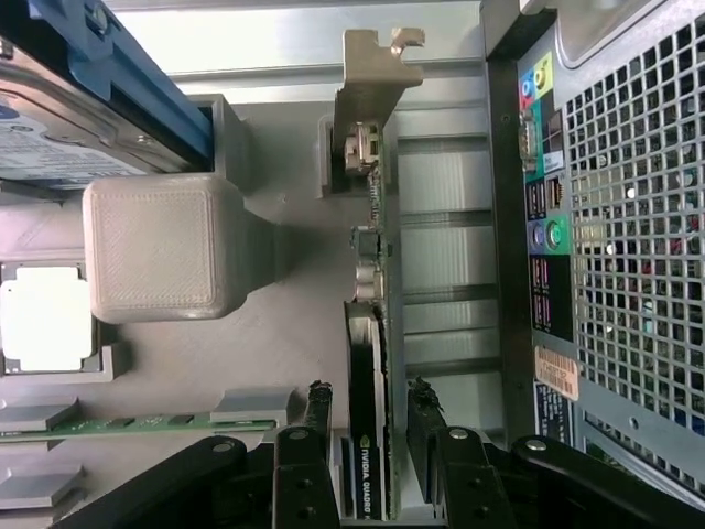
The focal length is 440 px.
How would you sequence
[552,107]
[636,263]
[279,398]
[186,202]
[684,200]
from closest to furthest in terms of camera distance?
[186,202], [684,200], [636,263], [552,107], [279,398]

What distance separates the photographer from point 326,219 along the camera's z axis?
0.223m

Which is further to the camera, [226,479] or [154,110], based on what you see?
[154,110]

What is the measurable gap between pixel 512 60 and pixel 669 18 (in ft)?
0.312

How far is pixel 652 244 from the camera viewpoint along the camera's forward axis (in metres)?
0.130

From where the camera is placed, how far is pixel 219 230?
0.272 feet

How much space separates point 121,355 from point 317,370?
9.8 centimetres

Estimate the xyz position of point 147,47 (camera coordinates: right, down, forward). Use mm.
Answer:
(-106, -115, 223)

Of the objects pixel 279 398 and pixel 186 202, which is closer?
pixel 186 202

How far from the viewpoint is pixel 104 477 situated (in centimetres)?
22.1

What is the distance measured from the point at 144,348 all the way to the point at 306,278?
0.296 feet

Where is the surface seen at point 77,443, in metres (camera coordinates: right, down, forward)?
(-0.141, 0.089, 0.220)

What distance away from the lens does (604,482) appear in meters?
0.085

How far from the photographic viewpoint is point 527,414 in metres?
0.218

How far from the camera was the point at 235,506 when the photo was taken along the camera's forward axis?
9.3 centimetres

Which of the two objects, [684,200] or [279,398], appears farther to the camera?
[279,398]

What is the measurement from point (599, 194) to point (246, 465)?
145 millimetres

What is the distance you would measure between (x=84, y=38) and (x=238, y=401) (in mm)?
170

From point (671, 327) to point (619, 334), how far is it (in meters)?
0.026

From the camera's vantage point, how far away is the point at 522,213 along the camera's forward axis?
211 mm

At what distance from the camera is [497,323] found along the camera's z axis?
9.12 inches

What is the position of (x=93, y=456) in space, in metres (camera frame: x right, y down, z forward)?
(-0.133, 0.096, 0.220)

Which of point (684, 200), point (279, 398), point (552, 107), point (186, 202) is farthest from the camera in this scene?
point (279, 398)
